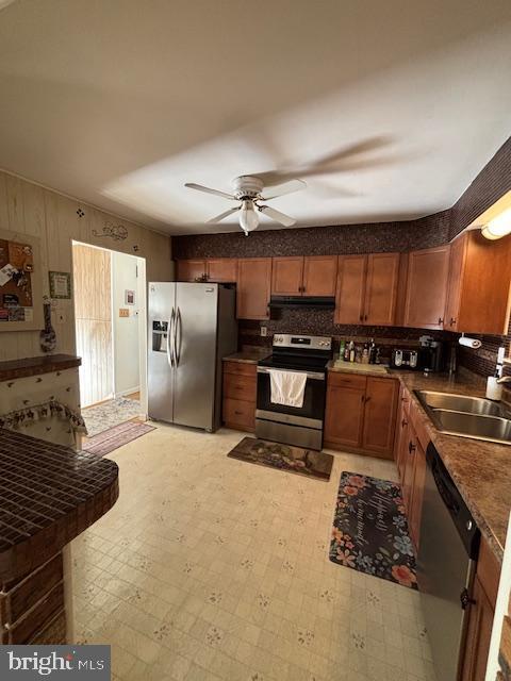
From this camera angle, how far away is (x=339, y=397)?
2969mm

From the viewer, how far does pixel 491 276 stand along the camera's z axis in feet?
6.64

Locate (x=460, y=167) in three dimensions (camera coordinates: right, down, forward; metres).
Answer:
(1.31, -1.10, 1.83)

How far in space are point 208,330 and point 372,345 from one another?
1.88m

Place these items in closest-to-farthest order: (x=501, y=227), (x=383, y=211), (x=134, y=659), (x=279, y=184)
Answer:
(x=134, y=659), (x=501, y=227), (x=279, y=184), (x=383, y=211)

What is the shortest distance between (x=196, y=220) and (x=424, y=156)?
223 centimetres

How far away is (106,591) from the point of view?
149cm

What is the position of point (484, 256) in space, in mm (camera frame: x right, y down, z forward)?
(1635, -596, 2039)

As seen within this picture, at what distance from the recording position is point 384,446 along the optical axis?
2857 mm

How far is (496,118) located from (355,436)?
8.53 ft

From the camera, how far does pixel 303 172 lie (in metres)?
1.97

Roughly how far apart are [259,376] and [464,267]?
2.08m

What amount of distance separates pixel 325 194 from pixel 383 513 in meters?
2.52

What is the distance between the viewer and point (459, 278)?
7.07 feet

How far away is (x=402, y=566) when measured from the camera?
1.70 m

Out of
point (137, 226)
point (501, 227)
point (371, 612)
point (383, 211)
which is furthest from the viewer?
point (137, 226)

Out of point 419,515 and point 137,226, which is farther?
point 137,226

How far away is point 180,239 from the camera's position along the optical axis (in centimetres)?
393

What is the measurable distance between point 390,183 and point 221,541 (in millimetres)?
2736

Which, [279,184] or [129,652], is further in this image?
[279,184]

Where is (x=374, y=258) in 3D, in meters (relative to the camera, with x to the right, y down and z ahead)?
(1.27, -0.89, 3.07)

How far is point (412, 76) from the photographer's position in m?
1.14

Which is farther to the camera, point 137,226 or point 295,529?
point 137,226
